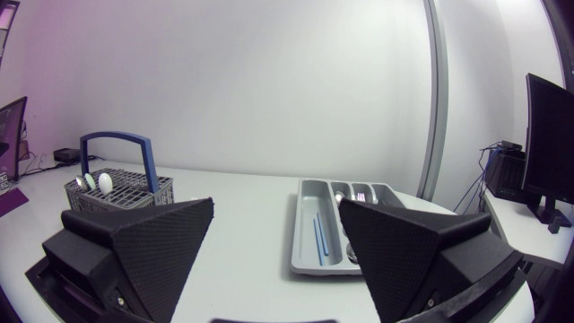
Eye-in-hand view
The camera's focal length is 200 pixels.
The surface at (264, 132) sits 79.0 centimeters from the camera.
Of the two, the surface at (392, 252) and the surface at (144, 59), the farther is the surface at (144, 59).
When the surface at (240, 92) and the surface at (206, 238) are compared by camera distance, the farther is the surface at (240, 92).
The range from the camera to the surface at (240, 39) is 70.7 centimeters.
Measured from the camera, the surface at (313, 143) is 80.0 centimeters away.
